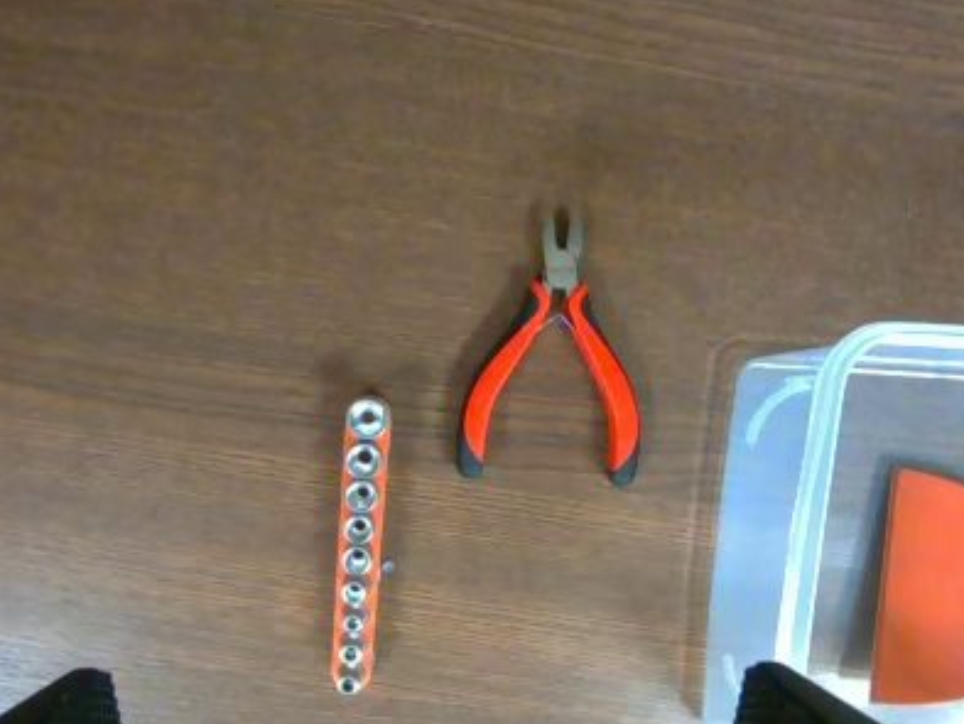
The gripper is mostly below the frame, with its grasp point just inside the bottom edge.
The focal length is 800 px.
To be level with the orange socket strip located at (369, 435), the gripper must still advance 21 centimetres.
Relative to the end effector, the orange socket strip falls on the left.
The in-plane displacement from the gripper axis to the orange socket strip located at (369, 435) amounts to 2 centimetres left and 7 centimetres down.
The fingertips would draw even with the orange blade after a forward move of 20 centimetres.
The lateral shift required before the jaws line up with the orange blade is 22 centimetres right.
